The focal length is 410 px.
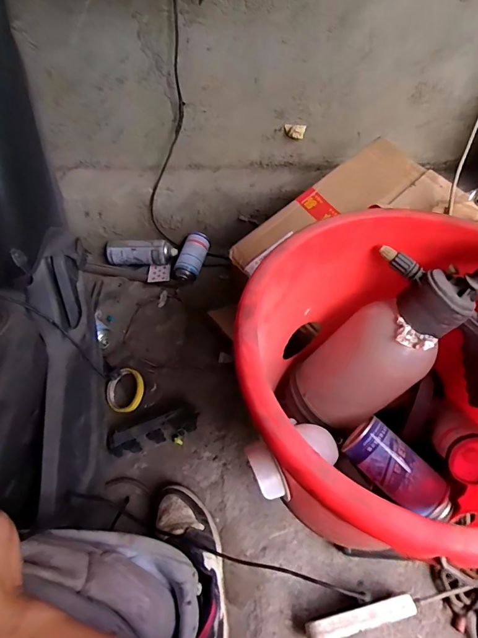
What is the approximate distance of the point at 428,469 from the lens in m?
0.508

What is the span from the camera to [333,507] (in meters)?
0.307

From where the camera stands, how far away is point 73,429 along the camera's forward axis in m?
0.701

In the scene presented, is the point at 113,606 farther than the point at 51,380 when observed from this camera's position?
No

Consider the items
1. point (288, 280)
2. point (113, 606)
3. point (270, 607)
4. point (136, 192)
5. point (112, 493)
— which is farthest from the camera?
point (136, 192)

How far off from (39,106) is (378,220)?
741mm

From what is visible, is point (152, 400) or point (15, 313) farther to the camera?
point (152, 400)

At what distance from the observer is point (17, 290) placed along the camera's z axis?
753mm

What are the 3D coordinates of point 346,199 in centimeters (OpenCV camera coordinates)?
(22.4, -25.0, 84.8)

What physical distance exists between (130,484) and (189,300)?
479 mm

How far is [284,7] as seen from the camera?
2.475 feet

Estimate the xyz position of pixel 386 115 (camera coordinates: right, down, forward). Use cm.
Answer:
(33.6, -46.3, 92.6)

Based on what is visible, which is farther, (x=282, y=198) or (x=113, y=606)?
(x=282, y=198)

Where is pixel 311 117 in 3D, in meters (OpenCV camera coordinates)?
(0.168, -0.463, 0.937)

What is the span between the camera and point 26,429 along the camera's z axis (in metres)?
0.656

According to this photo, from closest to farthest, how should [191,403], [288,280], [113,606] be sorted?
[113,606]
[288,280]
[191,403]

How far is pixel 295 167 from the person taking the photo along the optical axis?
41.92 inches

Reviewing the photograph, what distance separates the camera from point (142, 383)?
93.3 cm

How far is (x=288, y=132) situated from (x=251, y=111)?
98 millimetres

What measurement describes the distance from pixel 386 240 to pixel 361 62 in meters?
0.536

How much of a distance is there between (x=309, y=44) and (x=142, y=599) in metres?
0.940

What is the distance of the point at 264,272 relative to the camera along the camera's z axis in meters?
0.432

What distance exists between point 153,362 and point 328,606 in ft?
2.028
